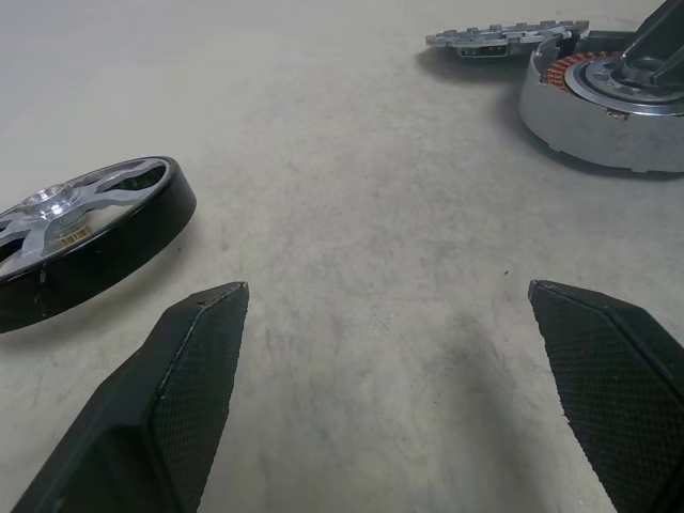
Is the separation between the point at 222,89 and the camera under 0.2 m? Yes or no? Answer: No.
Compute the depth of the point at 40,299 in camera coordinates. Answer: I'd estimate 0.110 m.
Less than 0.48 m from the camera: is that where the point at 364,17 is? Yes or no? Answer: Yes.
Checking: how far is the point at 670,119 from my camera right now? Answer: 0.154 m, roughly.
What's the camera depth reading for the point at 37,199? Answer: Depth: 0.142 m.
